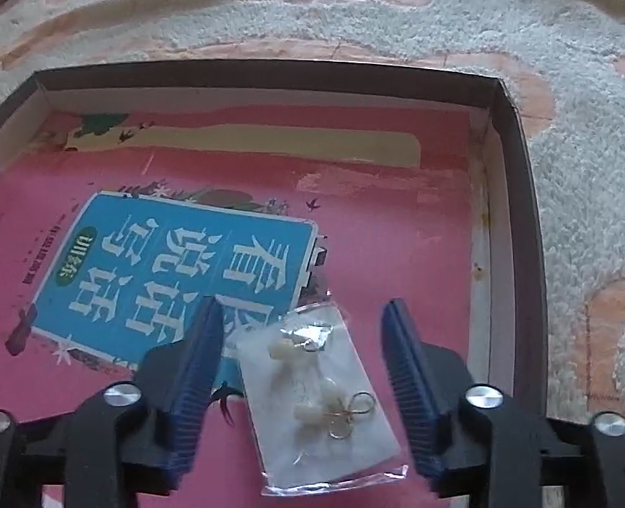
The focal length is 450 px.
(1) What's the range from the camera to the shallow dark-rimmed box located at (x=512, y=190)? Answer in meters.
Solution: It's roughly 0.168 meters from the lens.
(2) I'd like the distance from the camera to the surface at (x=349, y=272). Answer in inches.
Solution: 7.1 inches or so.
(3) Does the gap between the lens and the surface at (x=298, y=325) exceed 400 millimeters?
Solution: no
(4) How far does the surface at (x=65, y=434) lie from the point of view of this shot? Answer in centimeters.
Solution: 7.2 centimeters, roughly.
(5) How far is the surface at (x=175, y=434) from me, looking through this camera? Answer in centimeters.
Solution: The surface at (x=175, y=434) sits about 7.6 centimeters away.
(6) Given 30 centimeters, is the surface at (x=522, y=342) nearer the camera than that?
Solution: yes
